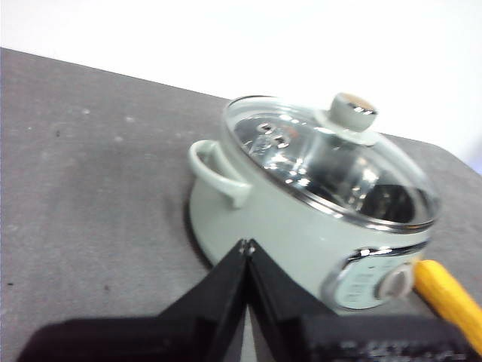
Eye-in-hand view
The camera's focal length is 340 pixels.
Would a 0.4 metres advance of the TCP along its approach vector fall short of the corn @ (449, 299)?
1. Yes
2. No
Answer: 2
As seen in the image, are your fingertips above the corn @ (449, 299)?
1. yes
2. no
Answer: 1
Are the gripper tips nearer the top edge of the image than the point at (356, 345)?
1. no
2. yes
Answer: 2
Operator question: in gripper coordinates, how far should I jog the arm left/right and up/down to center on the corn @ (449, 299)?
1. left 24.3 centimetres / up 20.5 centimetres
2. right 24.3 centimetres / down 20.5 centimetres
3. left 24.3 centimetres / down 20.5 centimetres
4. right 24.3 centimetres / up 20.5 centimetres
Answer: 2
